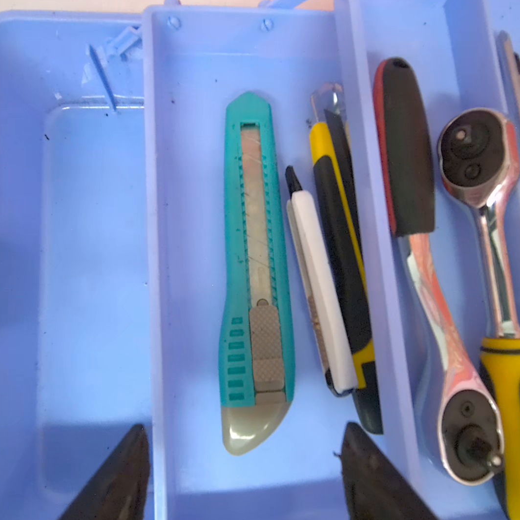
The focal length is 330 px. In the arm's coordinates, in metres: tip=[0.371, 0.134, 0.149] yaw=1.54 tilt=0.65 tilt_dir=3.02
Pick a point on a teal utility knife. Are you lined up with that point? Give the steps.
Teal utility knife: at (256, 340)
Spot straight below the gripper: (228, 402)
Offset right in the image ≈ 0.012 m
Offset up in the image ≈ 0.024 m
Image right, in the arm's axes = (cos(yaw), sin(yaw)) = (cos(1.54), sin(1.54)) = (0.031, 1.000)
Image up, in the arm's axes = (-sin(yaw), cos(yaw)) = (-1.000, 0.031)
Move = offset right × image right + offset up × image up = 0.012 × (0.031, 1.000) + 0.024 × (-1.000, 0.031) = (-0.024, 0.013) m
Goal = tip + move = (0.371, 0.134) + (-0.024, 0.013) = (0.347, 0.147) m
Distance to move = √((-0.024)² + 0.013²) = 0.027 m
Lined up (within 0.02 m)? 0.027 ≥ 0.02, so no
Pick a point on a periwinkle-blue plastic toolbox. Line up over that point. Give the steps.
Periwinkle-blue plastic toolbox: at (84, 279)
Spot straight below the gripper: (228, 402)
Offset right in the image ≈ -0.096 m
Offset up in the image ≈ 0.059 m
Image right, in the arm's axes = (cos(yaw), sin(yaw)) = (cos(1.54), sin(1.54)) = (0.031, 1.000)
Image up, in the arm's axes = (-sin(yaw), cos(yaw)) = (-1.000, 0.031)
Move = offset right × image right + offset up × image up = -0.096 × (0.031, 1.000) + 0.059 × (-1.000, 0.031) = (-0.062, -0.094) m
Goal = tip + move = (0.371, 0.134) + (-0.062, -0.094) = (0.309, 0.040) m
Distance to move = √((-0.062)² + (-0.094)²) = 0.113 m
Lined up already (within 0.02 m)? 0.113 ≥ 0.02, so no
